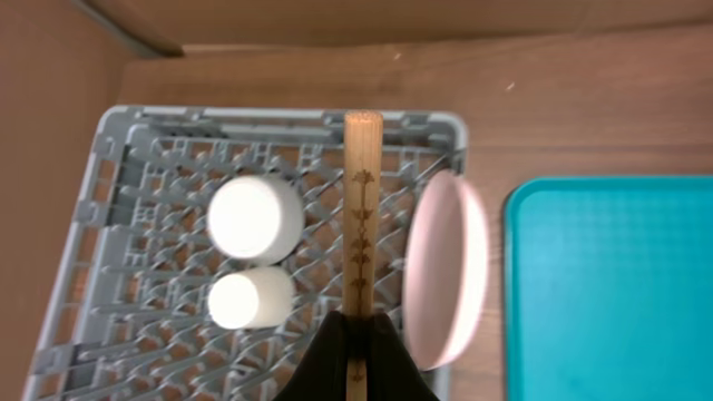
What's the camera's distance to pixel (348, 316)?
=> About 8.8 cm
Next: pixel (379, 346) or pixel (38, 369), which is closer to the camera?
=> Pixel (379, 346)
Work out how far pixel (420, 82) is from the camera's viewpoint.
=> About 51.9 cm
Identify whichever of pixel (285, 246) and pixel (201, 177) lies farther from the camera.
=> Pixel (201, 177)
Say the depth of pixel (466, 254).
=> About 25.9 cm
